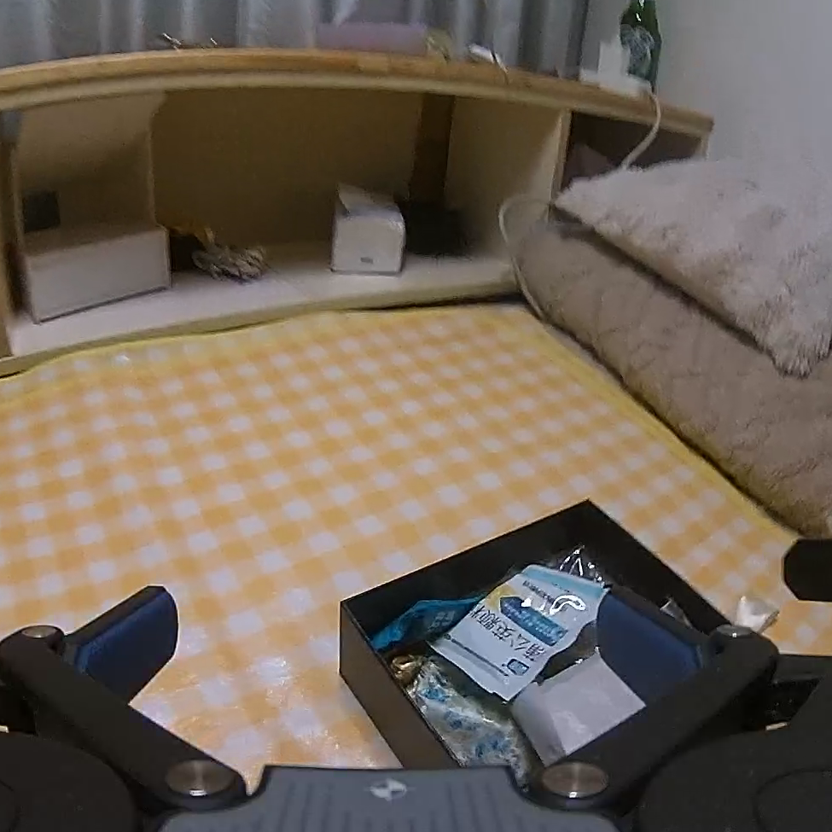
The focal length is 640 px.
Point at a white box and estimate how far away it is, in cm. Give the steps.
Location: (367, 231)
Endpoints: (334, 228), (405, 232)
Size in the image = sqrt((405 - 334)^2 + (232 - 228)^2) = 71 px
True size ≈ 9.1 cm
Distance from the camera = focal length * true size / size in the image = 640 * 9.1 / 71 = 82.0 cm
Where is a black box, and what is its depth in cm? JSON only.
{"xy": [466, 574], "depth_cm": 39.3}
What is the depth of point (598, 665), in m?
0.328
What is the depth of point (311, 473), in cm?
52.1
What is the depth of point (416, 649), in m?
0.356
